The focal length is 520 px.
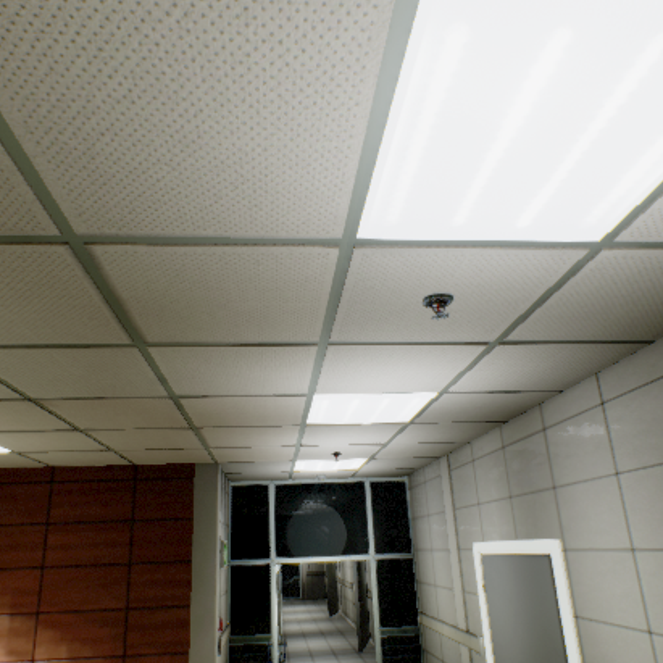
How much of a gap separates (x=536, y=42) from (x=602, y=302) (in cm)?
165

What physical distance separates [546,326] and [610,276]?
21.1 inches

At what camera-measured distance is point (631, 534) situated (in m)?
3.26

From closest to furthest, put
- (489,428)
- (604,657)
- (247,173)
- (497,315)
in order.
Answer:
(247,173)
(497,315)
(604,657)
(489,428)

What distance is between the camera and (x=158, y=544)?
595cm

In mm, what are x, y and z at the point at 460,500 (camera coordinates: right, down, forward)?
(1580, 2106, 6186)

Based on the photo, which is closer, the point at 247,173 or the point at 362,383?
the point at 247,173

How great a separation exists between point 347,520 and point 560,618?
458cm

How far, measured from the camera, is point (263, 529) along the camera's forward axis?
26.2 feet

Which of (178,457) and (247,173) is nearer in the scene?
(247,173)

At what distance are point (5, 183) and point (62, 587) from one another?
18.8 ft

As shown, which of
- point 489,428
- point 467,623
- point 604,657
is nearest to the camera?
point 604,657

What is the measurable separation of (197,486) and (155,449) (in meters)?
1.05

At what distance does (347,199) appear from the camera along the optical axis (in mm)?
1764

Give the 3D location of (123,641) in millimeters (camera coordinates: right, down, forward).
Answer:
(-2395, 3573, 5481)

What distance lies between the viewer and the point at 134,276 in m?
2.13

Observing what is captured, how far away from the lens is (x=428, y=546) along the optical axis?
24.2ft

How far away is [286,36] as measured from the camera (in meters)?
1.23

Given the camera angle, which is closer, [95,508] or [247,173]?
[247,173]

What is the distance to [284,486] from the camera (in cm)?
829

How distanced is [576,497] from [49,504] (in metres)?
5.79

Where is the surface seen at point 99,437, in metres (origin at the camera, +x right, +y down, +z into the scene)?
(-2.24, 1.04, 4.81)

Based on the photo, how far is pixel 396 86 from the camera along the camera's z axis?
1.39 meters
